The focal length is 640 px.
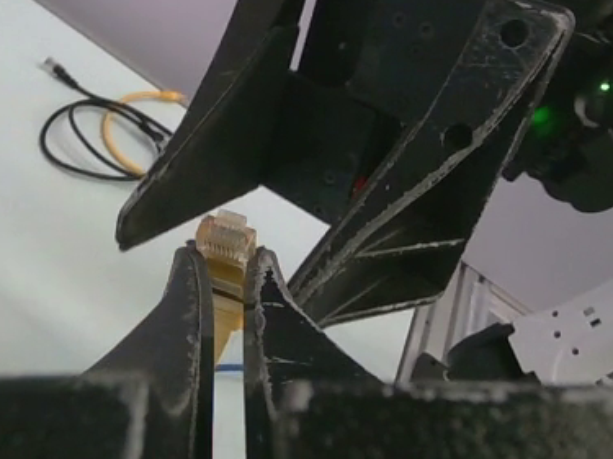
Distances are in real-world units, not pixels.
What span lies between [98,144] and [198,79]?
0.232m

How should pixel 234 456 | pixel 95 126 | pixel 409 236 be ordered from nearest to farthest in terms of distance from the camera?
1. pixel 234 456
2. pixel 409 236
3. pixel 95 126

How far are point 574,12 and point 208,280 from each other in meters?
0.203

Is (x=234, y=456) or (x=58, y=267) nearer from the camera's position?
(x=234, y=456)

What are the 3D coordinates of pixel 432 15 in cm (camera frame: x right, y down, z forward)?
(4.0, -6.9, 20.7)

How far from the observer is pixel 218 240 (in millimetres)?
136

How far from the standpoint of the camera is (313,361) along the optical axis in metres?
0.087

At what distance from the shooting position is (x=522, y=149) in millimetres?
304

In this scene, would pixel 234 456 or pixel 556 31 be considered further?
pixel 556 31

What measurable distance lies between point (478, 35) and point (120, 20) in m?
0.760

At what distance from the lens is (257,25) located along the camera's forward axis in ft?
0.710

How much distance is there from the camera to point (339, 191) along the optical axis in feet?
0.805

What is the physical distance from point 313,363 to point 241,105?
0.148m

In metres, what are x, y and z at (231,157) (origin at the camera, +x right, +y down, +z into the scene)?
(-0.028, -0.026, 0.231)

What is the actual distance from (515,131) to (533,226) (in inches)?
26.78

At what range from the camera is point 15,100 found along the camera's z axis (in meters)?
0.648

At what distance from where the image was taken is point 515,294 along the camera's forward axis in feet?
2.950

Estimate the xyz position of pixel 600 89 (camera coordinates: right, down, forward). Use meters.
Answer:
(0.126, -0.061, 0.286)

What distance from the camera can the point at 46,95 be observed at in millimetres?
679

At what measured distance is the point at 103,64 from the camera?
2.528 feet

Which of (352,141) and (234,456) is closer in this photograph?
(234,456)

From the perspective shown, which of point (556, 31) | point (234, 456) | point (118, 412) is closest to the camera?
point (118, 412)

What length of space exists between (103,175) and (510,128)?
0.516 metres
